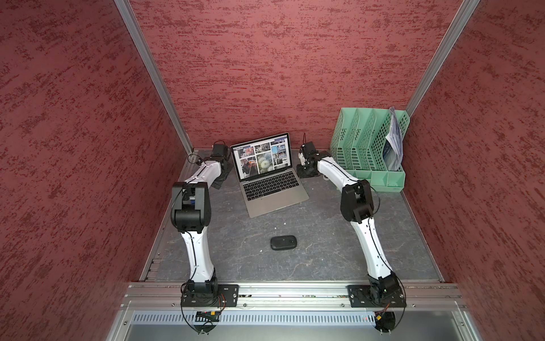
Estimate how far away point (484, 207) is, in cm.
67.5
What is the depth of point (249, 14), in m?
0.741
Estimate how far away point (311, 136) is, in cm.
119.8
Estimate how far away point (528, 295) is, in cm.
55.5
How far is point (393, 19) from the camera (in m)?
0.755
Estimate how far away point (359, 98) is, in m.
1.011
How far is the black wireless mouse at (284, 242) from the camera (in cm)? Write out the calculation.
Actual span ~ 11.3 cm
Edge pixels: (270, 242), (297, 242)
Apparent span = 297 - 270 = 27 px
Focal length ~ 210 px
Depth = focal length * actual span / apparent span = 210 * 11.3 / 27 = 87.9 cm
